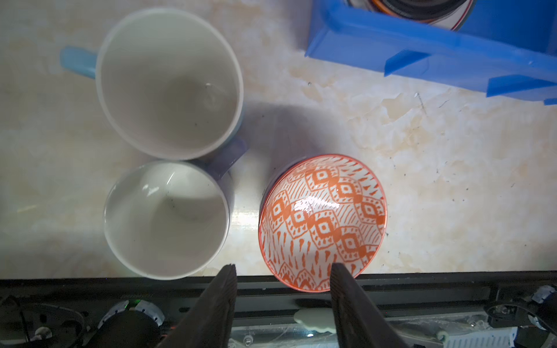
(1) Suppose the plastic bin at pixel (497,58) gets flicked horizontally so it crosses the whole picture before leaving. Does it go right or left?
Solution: Left.
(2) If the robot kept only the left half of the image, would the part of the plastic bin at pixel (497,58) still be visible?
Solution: No.
